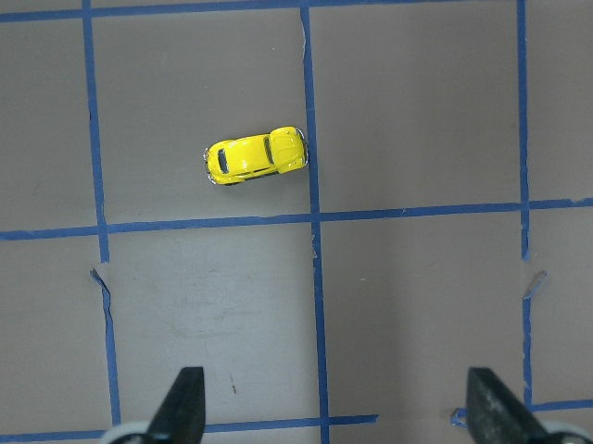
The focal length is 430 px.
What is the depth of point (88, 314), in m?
0.493
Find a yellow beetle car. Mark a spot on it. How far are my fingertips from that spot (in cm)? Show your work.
Where the fingertips would meet: pixel (332, 377), depth ≈ 16.0 cm
Yellow beetle car: pixel (237, 161), depth ≈ 45.4 cm
Forward = object depth - fingertip depth = 45.4 - 16.0 = 29.4 cm
Right of the fingertips ≈ -7.9 cm
Down from the fingertips ≈ -12.2 cm
Distance = √(forward² + right² + down²) = √(29.4² + (-7.9)² + (-12.2)²) = 32.8 cm
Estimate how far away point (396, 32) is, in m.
0.482
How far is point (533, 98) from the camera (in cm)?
48.8
